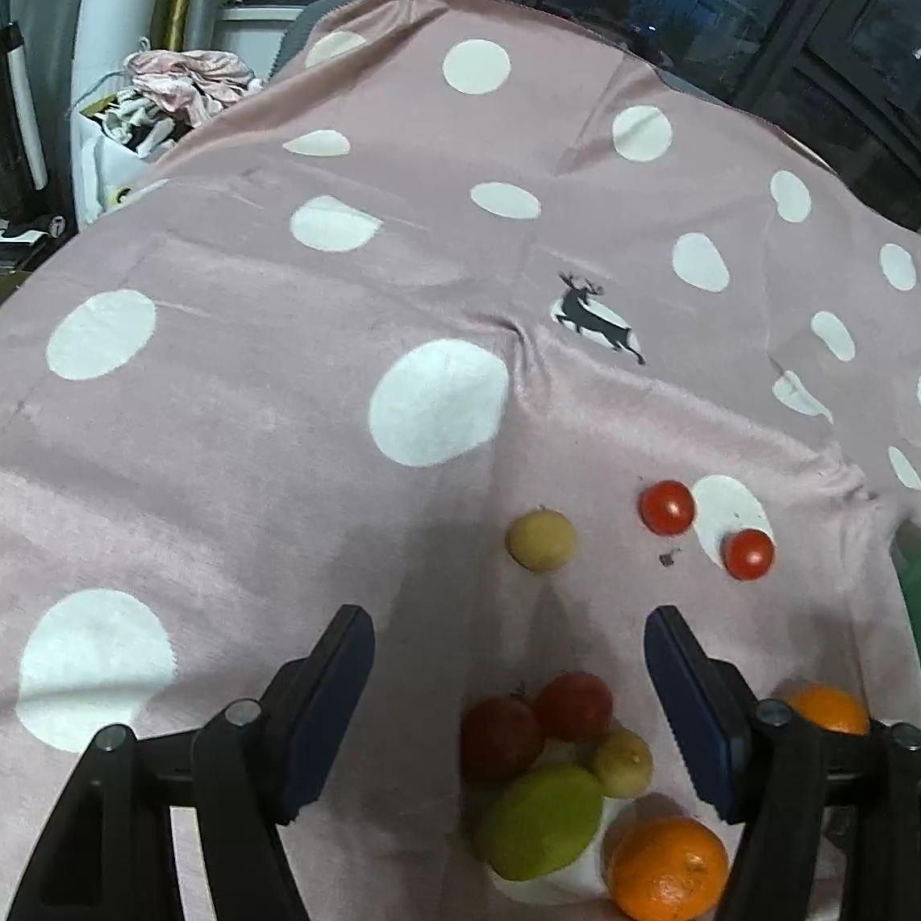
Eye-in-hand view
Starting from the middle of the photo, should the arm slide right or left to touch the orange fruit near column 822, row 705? Right.
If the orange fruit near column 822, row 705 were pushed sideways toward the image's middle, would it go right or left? Left.
